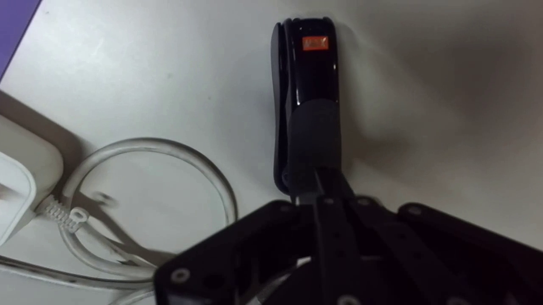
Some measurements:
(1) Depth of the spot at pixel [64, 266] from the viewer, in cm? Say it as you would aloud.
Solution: twenty-six centimetres
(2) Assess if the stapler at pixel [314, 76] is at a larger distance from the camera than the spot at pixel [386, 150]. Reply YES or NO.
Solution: NO
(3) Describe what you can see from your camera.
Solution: A black stapler-like object with a small red-orange label lies on a pale surface, just ahead of my dark gripper. To the left, a white cable curls in loops beside a white plastic device. A bit of purple shows in the top left corner.
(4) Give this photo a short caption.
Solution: Gripper reaching for a black stapler
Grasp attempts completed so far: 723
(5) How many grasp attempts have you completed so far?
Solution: I have completed 723 grasp attempts so far.
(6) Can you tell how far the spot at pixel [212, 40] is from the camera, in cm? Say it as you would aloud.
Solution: twenty-one centimetres
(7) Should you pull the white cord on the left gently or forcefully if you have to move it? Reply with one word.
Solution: Gently
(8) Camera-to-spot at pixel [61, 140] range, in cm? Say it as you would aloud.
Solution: twenty-two centimetres
